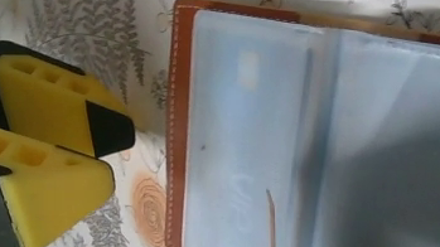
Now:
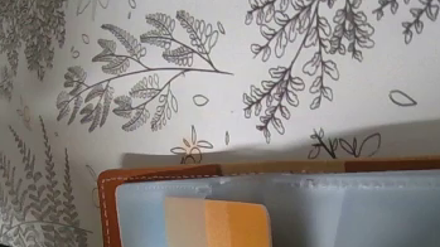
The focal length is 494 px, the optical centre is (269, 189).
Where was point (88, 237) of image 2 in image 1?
[146, 58]
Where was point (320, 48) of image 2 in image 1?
out of view
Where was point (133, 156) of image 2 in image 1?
out of view
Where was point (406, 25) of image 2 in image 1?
out of view
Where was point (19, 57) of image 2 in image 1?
out of view
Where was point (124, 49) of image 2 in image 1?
out of view
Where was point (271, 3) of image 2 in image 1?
out of view
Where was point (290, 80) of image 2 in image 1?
out of view
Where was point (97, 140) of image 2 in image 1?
out of view
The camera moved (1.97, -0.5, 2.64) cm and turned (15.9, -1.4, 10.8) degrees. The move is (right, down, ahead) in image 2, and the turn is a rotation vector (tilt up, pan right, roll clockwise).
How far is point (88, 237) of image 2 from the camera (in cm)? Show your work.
Match in image 1: (146, 58)
Lens distortion: small
With the camera's turn undone = (146, 58) rotated by (-15.9, 1.4, -10.8) degrees = (153, 221)
Disparity in x = 153 − 88 = 65 px
Pixels from centre = 153 − 269 = -116 px
Depth = (focal length × move right − pixels from centre × move ahead) ÷ disparity = (494 × 1.97 − (-116) × 2.64) ÷ 65 = (973.18 − (-306.24)) ÷ 65 = 1279.42 ÷ 65 = 19.7 cm
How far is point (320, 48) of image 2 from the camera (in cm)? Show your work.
Match in image 1: out of view, so can't triangulate
Estimated depth ≈ 10.3 cm
